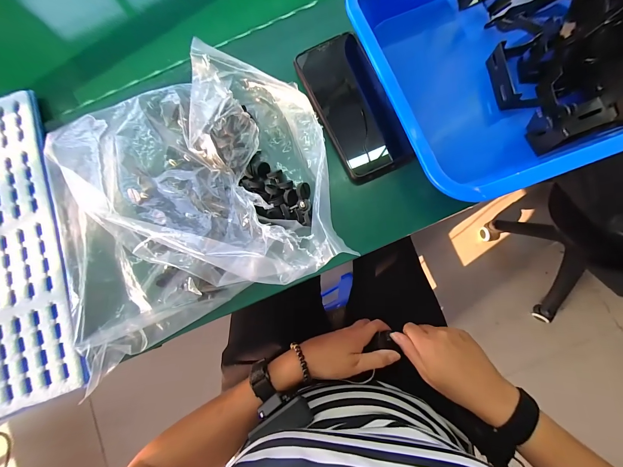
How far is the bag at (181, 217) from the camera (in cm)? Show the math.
Endpoints: (66, 261), (321, 125)
Physical size ≈ 26.8 cm
Apparent size = sqrt((321 - 66)^2 + (261 - 125)^2) = 289 px
Focal length ≈ 280 px
Distance from the camera = focal length * physical size / apparent size = 280 * 26.8 / 289 = 26.0 cm
